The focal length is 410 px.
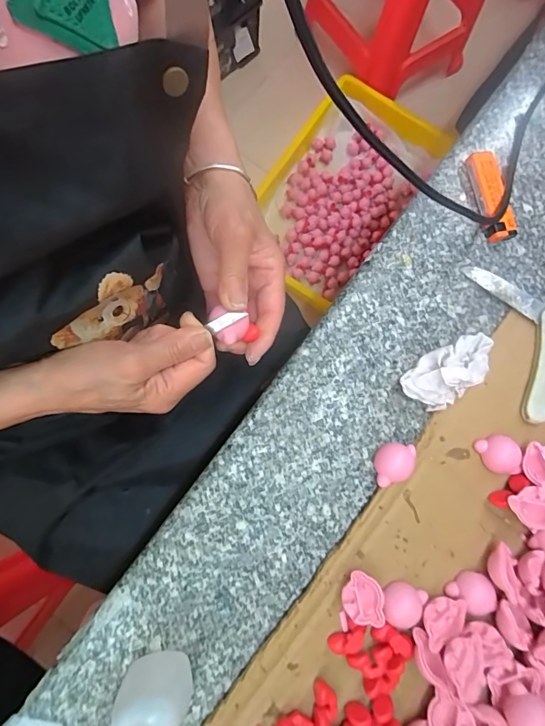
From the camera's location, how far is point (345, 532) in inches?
12.04

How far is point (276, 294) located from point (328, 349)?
0.210 ft

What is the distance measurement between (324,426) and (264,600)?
0.133 metres

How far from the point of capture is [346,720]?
0.274 metres

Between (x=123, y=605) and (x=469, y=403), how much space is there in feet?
0.992

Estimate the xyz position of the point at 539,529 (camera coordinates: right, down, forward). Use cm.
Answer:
(19.2, 12.0, 29.2)

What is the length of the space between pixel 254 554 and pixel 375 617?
93 mm

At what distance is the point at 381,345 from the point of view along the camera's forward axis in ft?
1.103

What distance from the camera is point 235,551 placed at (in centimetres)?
30.0

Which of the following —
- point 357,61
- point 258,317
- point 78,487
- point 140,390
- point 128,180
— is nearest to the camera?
point 128,180

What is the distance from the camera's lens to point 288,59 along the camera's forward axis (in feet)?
4.045

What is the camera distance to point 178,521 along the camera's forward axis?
0.986 ft

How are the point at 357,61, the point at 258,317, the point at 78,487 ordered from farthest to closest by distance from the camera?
the point at 357,61, the point at 78,487, the point at 258,317

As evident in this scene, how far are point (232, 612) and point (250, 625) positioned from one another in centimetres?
1.6

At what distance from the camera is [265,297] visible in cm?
31.0

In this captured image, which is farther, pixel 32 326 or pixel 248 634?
pixel 248 634

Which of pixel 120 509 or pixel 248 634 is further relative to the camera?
pixel 120 509

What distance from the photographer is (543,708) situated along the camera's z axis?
26.3 centimetres

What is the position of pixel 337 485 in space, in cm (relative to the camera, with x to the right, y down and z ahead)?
(5.0, 9.5, 31.3)

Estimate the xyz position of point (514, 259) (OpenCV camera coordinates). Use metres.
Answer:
(0.214, -0.092, 0.359)

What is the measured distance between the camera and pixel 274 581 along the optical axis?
297mm

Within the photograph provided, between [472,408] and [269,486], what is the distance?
0.174 m
